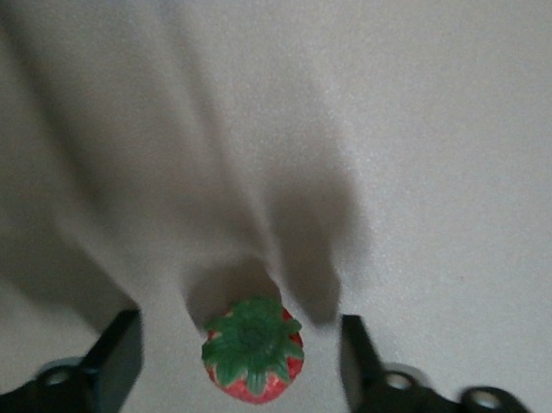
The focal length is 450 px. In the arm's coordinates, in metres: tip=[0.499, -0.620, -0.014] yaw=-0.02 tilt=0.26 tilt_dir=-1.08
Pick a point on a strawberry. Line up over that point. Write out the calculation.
Strawberry: pixel (254, 347)
Where the gripper would land: (240, 348)
Offset right in the image ≈ 0.004 m
Offset up in the image ≈ 0.020 m
Image right, in the arm's axes = (cos(yaw), sin(yaw)) = (cos(-0.02), sin(-0.02)) = (1.000, -0.020)
Image up, in the arm's axes = (-sin(yaw), cos(yaw)) = (0.020, 1.000)
Move = offset right × image right + offset up × image up = 0.004 × (1.000, -0.020) + 0.020 × (0.020, 1.000) = (0.004, 0.020) m
Target = tip + move = (0.499, -0.620) + (0.004, 0.020) = (0.503, -0.600) m
Length of the move = √(0.004² + 0.020²) = 0.02040 m
Lined up already (within 0.02 m)? 0.02040 ≥ 0.02, so no
